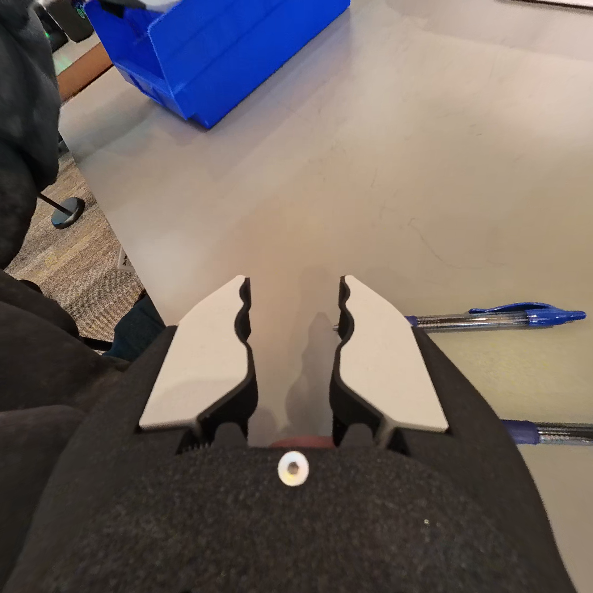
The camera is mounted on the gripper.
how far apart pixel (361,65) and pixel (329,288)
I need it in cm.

Roughly 28.1 centimeters in a straight line.

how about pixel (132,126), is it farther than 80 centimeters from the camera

no

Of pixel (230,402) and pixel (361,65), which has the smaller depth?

That's pixel (230,402).

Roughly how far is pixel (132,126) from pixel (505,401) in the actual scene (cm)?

Roughly 54.0 centimeters in a straight line.

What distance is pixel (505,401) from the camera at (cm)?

It's roughly 14.2 centimeters from the lens.

